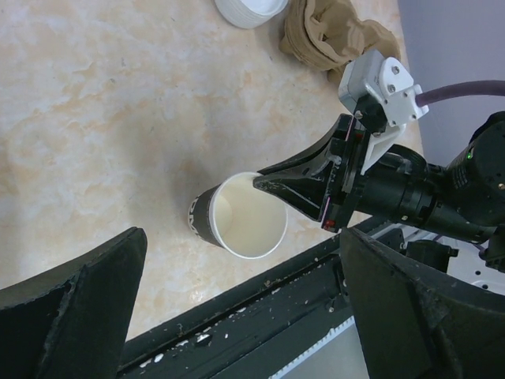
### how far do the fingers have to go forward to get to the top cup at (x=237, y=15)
383 mm

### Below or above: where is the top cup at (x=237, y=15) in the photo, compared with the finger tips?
above

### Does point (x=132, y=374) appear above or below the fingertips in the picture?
below

